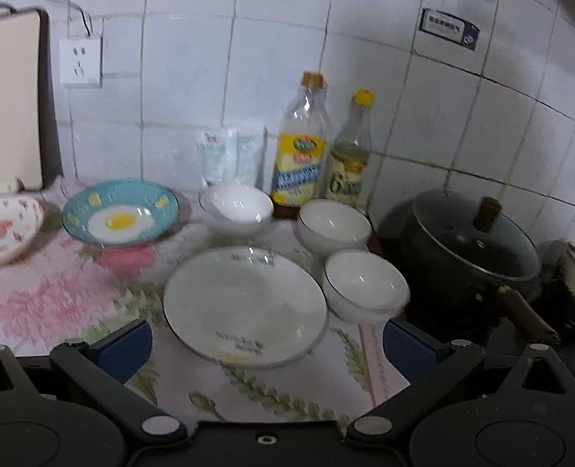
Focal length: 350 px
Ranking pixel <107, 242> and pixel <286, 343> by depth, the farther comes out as pixel <107, 242>.
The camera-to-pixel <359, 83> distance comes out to 56 cm.
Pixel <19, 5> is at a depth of 41 cm.
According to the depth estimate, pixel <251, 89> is 56 cm from the camera.
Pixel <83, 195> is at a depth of 55 cm.
